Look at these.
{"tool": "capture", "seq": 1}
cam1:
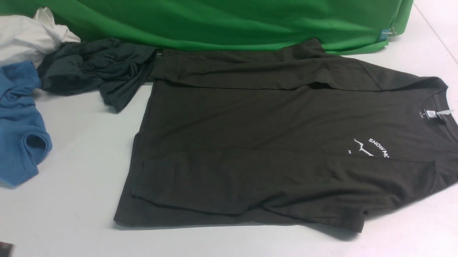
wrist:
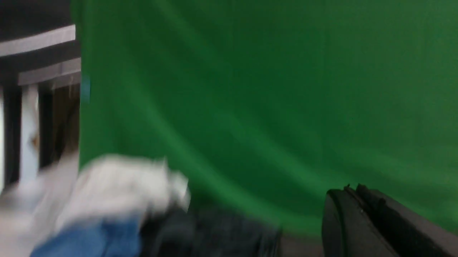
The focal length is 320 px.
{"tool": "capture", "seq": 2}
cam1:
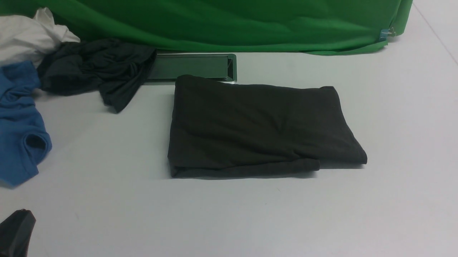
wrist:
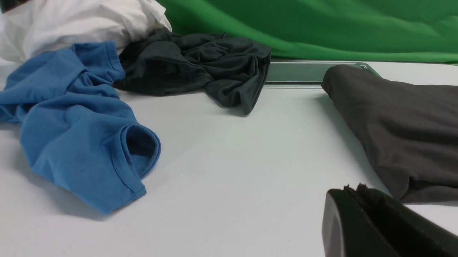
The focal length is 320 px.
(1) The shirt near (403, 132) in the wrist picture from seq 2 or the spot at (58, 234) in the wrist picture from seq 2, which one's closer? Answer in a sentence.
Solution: Comparing the spot at (58, 234) in the wrist picture from seq 2 and the shirt near (403, 132) in the wrist picture from seq 2, the smaller distance from the camera belongs to the spot at (58, 234) in the wrist picture from seq 2.
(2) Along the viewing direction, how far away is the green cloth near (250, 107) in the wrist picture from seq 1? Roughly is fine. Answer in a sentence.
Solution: The distance between the camera and the green cloth near (250, 107) in the wrist picture from seq 1 comes out to 662mm.
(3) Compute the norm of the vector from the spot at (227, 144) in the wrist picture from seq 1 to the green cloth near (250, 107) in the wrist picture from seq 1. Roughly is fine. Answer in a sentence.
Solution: From the spot at (227, 144) in the wrist picture from seq 1 to the green cloth near (250, 107) in the wrist picture from seq 1 it is 92mm.
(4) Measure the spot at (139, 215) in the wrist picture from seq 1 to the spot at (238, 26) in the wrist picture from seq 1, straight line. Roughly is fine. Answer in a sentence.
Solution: The vector from the spot at (139, 215) in the wrist picture from seq 1 to the spot at (238, 26) in the wrist picture from seq 1 has a length of 404mm.
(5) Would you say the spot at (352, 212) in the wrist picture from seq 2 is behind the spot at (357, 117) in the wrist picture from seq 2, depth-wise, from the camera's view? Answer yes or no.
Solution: No
